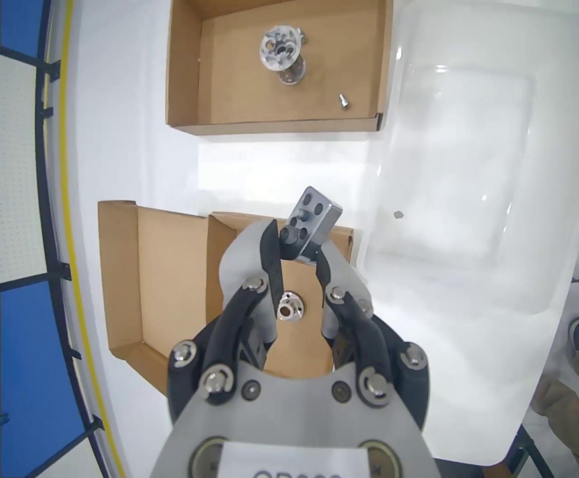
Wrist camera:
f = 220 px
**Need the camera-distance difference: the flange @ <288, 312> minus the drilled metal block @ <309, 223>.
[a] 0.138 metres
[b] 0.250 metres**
[b] 0.250 metres

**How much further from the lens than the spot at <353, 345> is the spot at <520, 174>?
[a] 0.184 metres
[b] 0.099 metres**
[a] 0.184 metres

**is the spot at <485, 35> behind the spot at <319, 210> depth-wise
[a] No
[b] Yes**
[b] Yes

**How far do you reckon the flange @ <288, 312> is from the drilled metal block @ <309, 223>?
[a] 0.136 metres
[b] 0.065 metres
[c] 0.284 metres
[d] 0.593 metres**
[c] 0.284 metres

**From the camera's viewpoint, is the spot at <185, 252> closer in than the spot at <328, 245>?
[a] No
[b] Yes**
[a] No

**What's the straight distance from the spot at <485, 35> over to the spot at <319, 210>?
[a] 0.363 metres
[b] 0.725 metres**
[a] 0.363 metres

